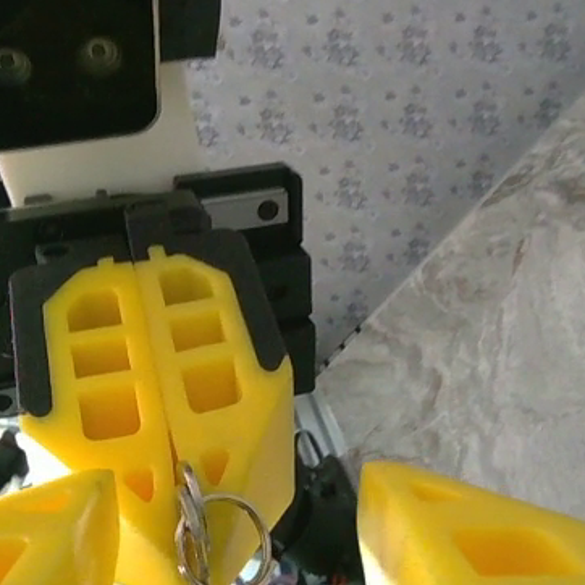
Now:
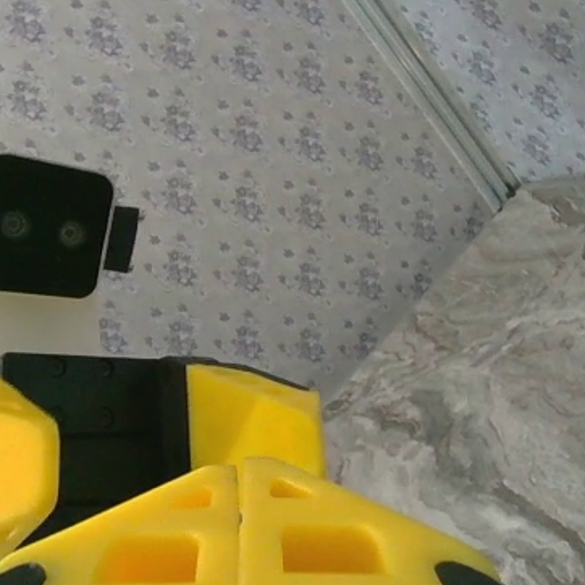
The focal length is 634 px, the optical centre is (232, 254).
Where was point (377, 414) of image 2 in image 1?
[562, 188]
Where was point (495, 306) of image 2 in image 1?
out of view
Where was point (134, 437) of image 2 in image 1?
moved
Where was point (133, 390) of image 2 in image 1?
moved
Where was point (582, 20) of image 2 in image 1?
out of view
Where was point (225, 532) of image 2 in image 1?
on the gripper
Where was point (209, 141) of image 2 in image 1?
out of view
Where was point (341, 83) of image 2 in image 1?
out of view
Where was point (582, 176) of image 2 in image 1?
out of view
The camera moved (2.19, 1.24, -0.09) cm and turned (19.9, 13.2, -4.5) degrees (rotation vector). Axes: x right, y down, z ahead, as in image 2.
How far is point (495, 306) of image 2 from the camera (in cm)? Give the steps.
Match in image 1: out of view, so can't triangulate
Depth ≈ 66.7 cm
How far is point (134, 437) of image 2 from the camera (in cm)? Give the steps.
Match in image 1: it moved, so can't triangulate
Depth ≈ 17.5 cm
